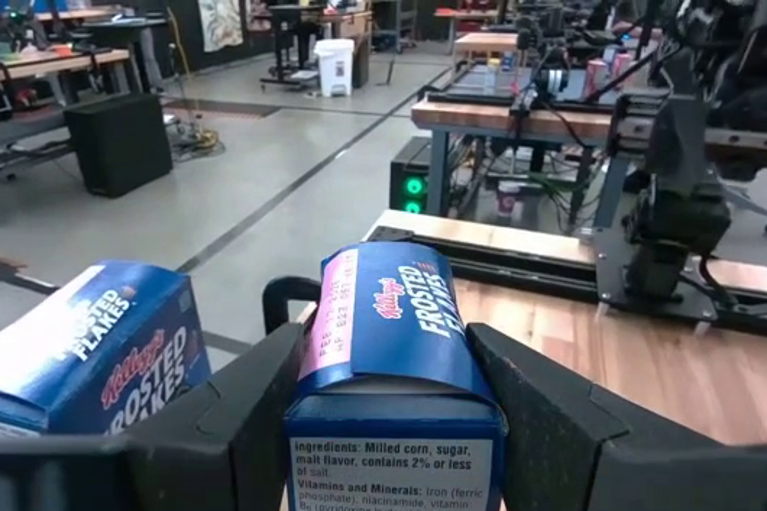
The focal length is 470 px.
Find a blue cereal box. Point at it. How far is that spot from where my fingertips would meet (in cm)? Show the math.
Where the fingertips would meet: at (390, 346), depth ~ 11.0 cm
Blue cereal box: at (394, 421), depth ~ 8.1 cm
Forward = object depth - fingertip depth = 8.1 - 11.0 = -2.9 cm
Right of the fingertips ~ -0.2 cm
Down from the fingertips ~ 0.8 cm
Distance = sqrt(forward**2 + right**2 + down**2) = sqrt((-2.9)**2 + (-0.2)**2 + 0.8**2) = 3.0 cm
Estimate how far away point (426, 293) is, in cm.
10.8
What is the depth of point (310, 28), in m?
6.279
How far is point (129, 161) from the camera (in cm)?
333.3
